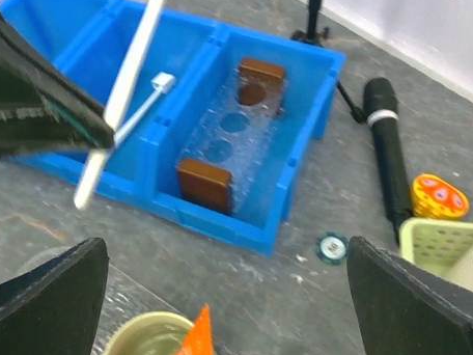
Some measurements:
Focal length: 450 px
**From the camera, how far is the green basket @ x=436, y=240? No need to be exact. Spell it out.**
Forty-five centimetres

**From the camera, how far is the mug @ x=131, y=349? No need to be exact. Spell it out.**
Forty centimetres

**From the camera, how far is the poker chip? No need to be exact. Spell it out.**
Fifty-one centimetres

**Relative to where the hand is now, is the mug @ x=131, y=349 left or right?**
Left

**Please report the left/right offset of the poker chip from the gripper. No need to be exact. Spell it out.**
Twelve centimetres to the right

